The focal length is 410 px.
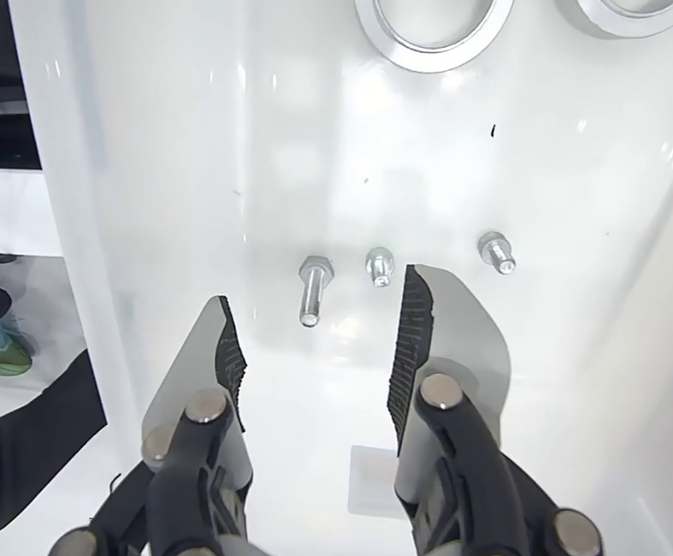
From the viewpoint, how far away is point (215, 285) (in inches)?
7.67

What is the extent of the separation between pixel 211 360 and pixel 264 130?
3.90 inches

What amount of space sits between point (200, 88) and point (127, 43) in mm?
27

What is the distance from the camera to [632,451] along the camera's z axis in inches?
8.90

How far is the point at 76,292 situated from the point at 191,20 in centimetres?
11.0

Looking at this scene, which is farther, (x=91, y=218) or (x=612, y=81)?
(x=612, y=81)

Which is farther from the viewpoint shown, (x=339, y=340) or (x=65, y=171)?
(x=339, y=340)

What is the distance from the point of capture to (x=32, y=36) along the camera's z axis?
65 mm

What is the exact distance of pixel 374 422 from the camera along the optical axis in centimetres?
23.4

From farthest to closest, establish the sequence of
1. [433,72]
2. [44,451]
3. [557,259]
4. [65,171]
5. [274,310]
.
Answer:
[44,451] → [274,310] → [557,259] → [433,72] → [65,171]

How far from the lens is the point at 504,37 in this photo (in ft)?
0.463

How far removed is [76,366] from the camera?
90.8cm

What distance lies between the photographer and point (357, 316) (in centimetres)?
20.0

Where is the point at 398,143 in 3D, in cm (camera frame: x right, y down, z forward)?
(2.2, -5.1, 16.1)

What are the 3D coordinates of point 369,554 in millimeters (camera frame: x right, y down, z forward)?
(10, 97, 135)

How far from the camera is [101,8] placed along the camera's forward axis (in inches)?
5.64

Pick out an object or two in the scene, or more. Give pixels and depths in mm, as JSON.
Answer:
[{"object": "white tray", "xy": [594, 209], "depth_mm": 166}]

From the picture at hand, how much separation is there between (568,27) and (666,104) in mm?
48
